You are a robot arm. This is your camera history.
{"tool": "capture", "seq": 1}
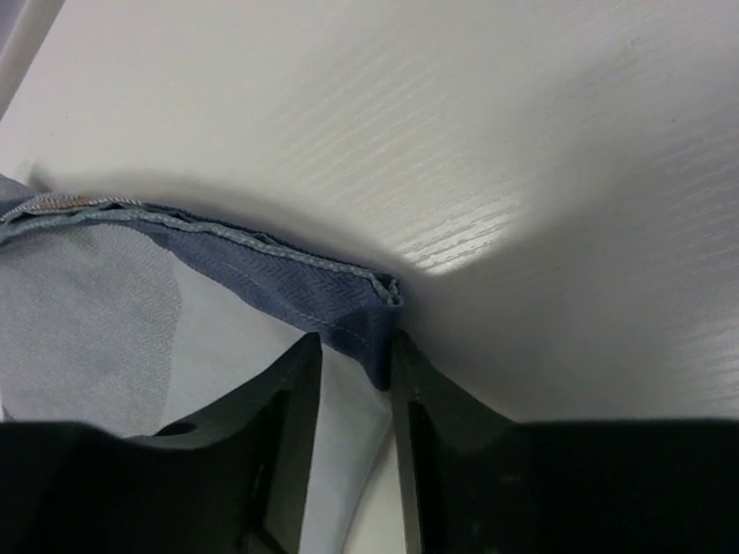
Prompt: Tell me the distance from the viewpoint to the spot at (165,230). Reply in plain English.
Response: It's 174 mm away.

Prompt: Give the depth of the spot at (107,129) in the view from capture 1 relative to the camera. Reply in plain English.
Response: Looks like 215 mm.

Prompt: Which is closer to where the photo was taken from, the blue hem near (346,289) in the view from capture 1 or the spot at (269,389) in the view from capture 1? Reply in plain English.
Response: The nearer one is the spot at (269,389) in the view from capture 1.

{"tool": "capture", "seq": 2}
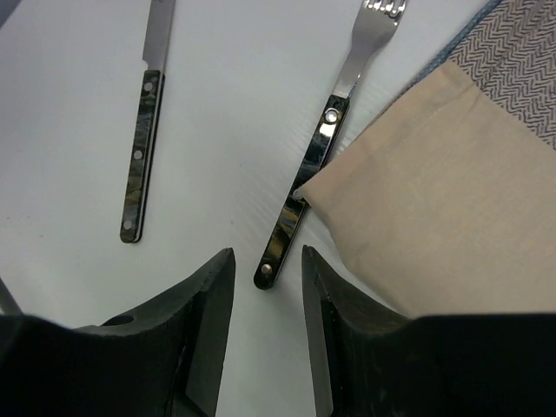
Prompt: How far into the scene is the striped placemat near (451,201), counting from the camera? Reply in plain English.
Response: 171 mm, roughly.

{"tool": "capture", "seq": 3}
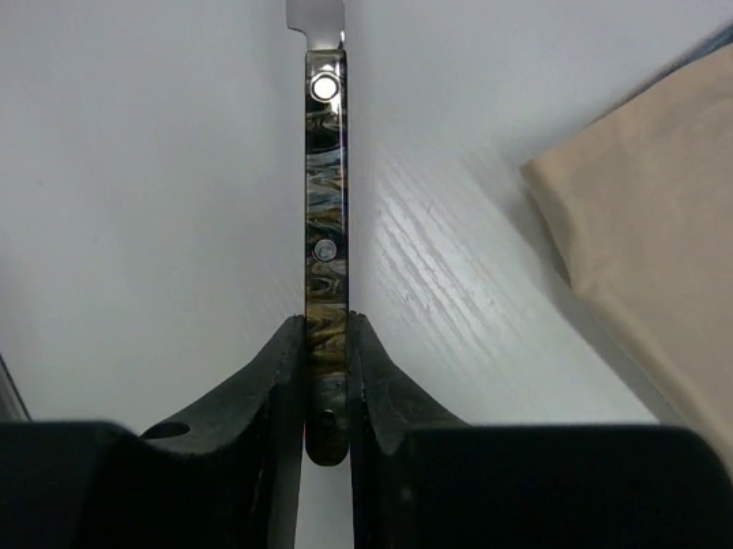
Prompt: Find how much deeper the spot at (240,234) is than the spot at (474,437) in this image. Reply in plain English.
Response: Roughly 175 mm.

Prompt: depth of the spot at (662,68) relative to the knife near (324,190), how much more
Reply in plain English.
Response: 63 mm, approximately.

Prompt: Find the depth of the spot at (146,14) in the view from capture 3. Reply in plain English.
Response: I'd estimate 233 mm.

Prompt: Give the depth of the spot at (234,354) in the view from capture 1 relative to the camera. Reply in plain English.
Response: Approximately 184 mm.

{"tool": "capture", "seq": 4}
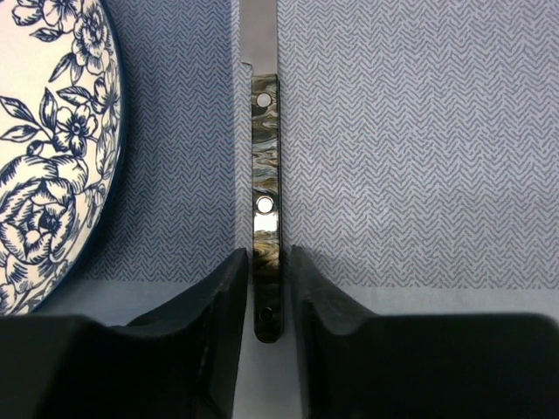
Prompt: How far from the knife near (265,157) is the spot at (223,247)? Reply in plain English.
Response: Around 43 mm, point to point.

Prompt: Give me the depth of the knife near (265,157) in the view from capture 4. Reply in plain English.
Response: Close to 146 mm.

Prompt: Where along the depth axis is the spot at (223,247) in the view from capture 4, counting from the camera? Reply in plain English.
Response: Roughly 150 mm from the viewpoint.

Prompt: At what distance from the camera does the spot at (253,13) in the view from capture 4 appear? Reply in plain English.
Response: The camera is 154 mm from the spot at (253,13) in the view from capture 4.

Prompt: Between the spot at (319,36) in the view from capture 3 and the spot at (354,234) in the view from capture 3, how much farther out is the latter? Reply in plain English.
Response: 57 mm farther.

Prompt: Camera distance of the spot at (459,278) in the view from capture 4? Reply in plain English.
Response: The depth is 137 mm.

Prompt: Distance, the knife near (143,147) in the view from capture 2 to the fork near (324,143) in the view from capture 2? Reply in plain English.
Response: Somewhere around 118 mm.

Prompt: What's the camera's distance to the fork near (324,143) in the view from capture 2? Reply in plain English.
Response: The camera is 189 mm from the fork near (324,143) in the view from capture 2.

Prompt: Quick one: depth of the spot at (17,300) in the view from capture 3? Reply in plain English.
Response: I'd say 213 mm.

